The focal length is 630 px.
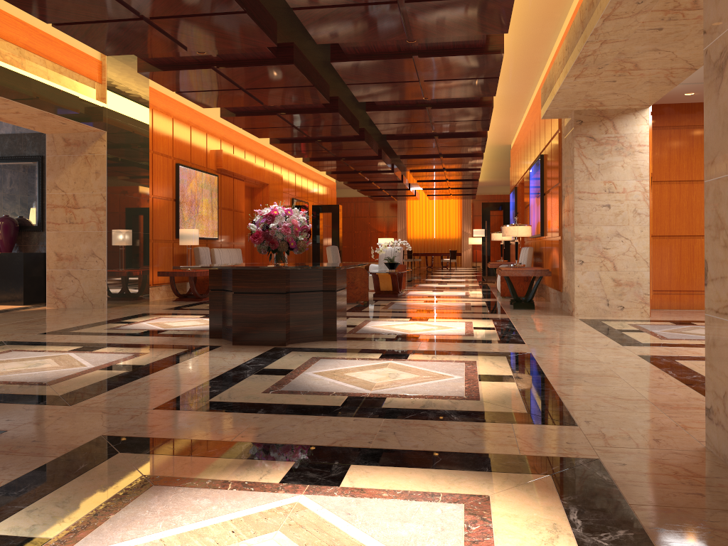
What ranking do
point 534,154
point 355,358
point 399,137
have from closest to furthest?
point 355,358 → point 534,154 → point 399,137

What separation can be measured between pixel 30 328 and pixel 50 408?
13.8 ft

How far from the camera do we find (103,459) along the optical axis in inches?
106

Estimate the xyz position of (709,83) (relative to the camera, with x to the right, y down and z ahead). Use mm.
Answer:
(1524, -724, 2776)

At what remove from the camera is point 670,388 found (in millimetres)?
4021

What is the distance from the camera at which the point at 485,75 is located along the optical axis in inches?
339

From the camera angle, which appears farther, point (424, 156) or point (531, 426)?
point (424, 156)

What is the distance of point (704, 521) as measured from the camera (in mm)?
2057

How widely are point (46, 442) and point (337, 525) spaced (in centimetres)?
165

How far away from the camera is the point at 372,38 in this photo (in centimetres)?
710

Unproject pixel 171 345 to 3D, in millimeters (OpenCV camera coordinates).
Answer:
(-1812, 917, 5935)

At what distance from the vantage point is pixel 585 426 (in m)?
3.17

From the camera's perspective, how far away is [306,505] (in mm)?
2194

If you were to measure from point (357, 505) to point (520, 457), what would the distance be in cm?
85

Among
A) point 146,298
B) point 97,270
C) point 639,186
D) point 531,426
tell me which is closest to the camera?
point 531,426

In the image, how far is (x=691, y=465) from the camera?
8.50 feet

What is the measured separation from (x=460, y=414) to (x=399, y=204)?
30033mm

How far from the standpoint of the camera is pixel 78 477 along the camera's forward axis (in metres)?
2.47

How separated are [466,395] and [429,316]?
4646mm

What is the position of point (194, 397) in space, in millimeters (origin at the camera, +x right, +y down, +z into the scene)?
(-1025, 907, 3809)

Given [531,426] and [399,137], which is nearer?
[531,426]

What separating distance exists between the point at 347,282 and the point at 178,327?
3584 mm

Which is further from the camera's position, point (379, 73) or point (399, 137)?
point (399, 137)
